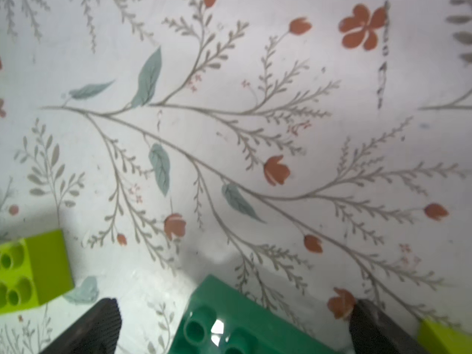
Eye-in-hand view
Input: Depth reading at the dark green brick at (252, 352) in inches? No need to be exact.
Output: 3
